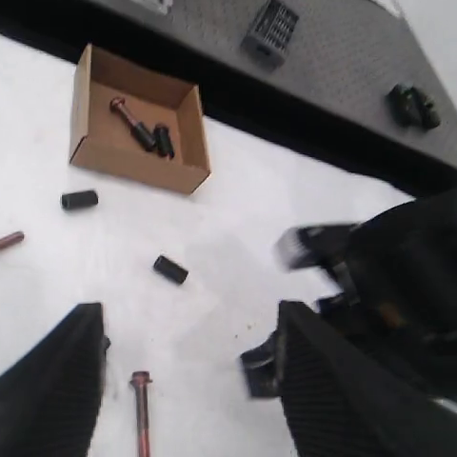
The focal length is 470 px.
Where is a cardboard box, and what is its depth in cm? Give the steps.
Location: (128, 158)
Opposite edges: (73, 103), (205, 137)
Span in the image = sqrt((205 - 73)**2 + (137 - 103)**2) = 136 px
Actual span ~ 15.6 cm
Depth = focal length * actual span / span in the image = 470 * 15.6 / 136 = 53.9 cm
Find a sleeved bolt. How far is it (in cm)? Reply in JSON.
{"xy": [134, 125], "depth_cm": 55.8}
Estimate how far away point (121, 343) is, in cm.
41.6
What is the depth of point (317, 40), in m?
0.872
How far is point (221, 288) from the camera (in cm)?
50.7
